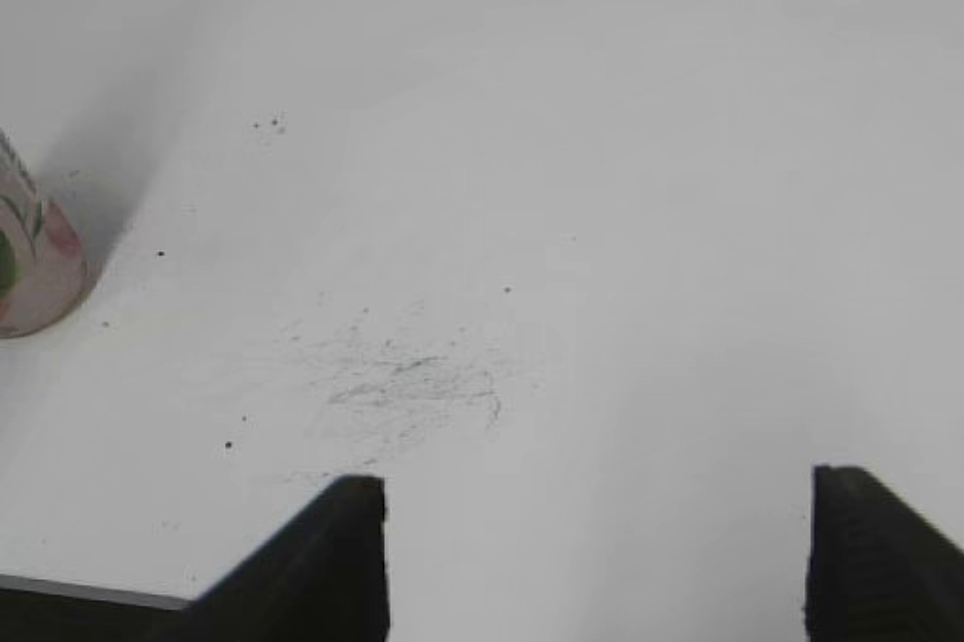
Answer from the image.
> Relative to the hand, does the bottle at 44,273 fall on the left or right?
left
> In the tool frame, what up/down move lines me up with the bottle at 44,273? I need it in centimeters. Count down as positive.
6.6
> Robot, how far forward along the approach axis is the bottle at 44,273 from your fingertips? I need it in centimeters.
29.0
